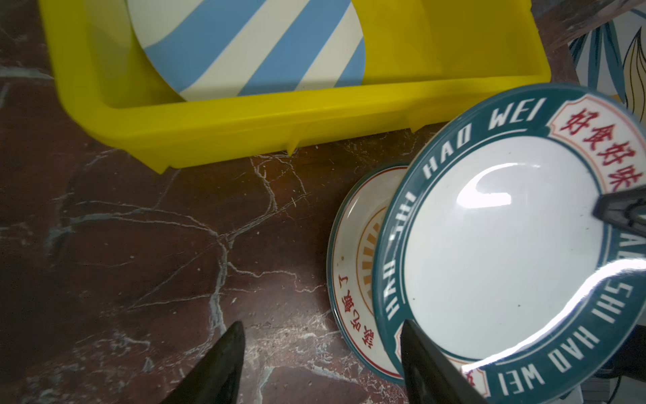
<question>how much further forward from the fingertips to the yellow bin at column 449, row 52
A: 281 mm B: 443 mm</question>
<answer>A</answer>
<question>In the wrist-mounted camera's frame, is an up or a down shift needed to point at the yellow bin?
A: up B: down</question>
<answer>A</answer>
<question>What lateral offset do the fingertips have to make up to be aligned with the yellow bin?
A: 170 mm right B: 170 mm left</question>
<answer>A</answer>
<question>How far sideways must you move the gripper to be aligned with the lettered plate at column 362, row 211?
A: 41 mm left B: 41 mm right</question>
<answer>B</answer>
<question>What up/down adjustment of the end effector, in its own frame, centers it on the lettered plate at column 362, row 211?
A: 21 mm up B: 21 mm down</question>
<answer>B</answer>
